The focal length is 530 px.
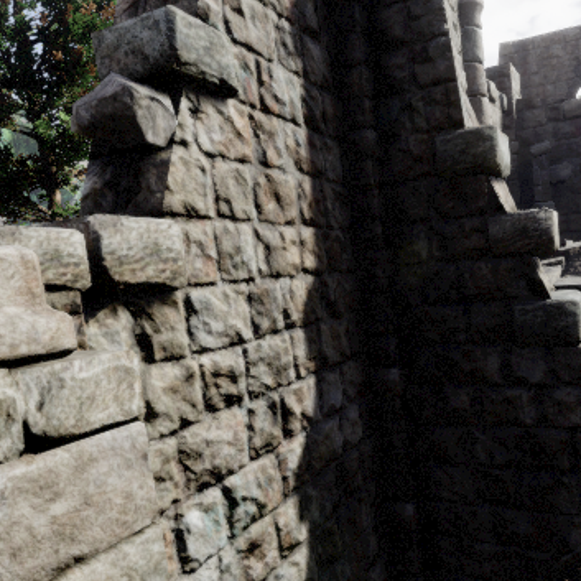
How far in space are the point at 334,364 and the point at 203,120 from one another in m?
2.58

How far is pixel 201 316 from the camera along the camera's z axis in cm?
387

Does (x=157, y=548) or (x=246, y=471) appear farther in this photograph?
(x=246, y=471)

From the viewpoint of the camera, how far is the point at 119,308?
3.33 meters

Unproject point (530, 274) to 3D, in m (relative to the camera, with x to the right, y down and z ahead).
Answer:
(2.52, -0.18, 5.22)

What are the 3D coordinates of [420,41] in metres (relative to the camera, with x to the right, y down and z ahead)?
(1.43, -2.68, 5.76)

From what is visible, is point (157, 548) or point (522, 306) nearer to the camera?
point (157, 548)

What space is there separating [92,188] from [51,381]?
2185mm

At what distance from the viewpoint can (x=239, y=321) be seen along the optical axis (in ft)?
13.8

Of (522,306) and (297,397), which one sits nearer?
(297,397)

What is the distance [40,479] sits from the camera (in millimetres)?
1978

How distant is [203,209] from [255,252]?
24.7 inches

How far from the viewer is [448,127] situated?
18.5 ft

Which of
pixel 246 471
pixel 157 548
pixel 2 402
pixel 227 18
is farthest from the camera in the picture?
pixel 227 18

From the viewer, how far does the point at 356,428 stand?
18.4 ft

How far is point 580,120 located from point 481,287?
32.6 feet

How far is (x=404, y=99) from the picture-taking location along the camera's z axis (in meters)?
5.91

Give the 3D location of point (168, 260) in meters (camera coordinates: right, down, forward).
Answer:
(-0.74, -0.17, 3.53)

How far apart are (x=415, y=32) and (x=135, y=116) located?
3583mm

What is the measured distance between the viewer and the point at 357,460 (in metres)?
5.58

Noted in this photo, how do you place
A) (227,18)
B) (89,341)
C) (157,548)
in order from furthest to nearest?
(227,18), (89,341), (157,548)

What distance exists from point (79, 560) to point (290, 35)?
4720 millimetres

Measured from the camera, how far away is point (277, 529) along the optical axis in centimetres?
433
